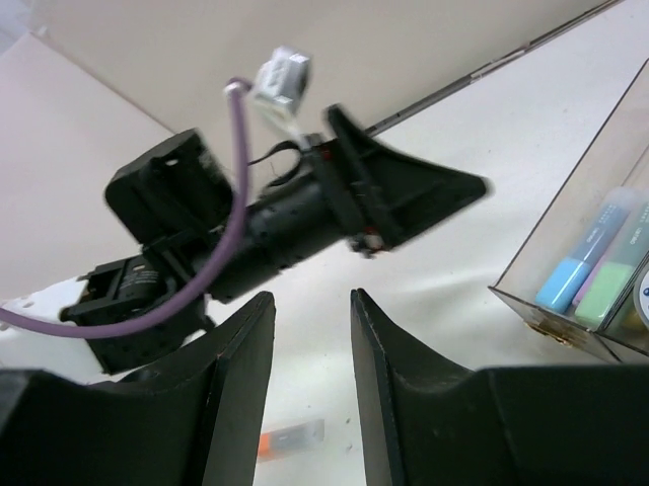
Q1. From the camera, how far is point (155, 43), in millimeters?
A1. Maybe 741 mm.

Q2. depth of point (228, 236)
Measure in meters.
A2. It's 0.260 m away.

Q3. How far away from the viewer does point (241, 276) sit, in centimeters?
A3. Around 28.4 cm.

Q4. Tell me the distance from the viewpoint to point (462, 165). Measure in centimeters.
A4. 50.1 cm or so.

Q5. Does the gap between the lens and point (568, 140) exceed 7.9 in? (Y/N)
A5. Y

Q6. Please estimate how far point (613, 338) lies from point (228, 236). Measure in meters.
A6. Straight line: 0.234 m.

